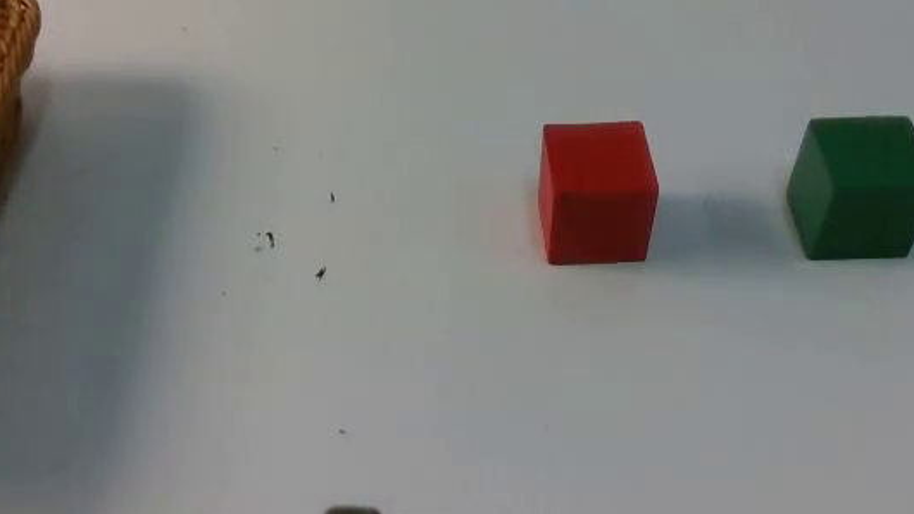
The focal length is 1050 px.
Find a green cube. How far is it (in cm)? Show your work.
Position in the image: (861, 185)
Opposite edges: (863, 118), (863, 257)
Size in the image = 257 − 118 = 139 px
Physical size ≈ 6.7 cm
Distance from the camera = focal length × physical size ÷ size in the image = 1050 × 6.7 ÷ 139 = 50.6 cm
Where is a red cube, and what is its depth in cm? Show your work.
Position in the image: (597, 192)
Opposite edges: (594, 122), (601, 262)
Size in the image = √((601 − 594)² + (262 − 122)²) = 140 px
Physical size ≈ 6.8 cm
Distance from the camera = focal length × physical size ÷ size in the image = 1050 × 6.8 ÷ 140 = 51.0 cm
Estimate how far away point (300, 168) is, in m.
0.577
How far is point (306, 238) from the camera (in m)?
0.541
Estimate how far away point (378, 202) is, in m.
0.558
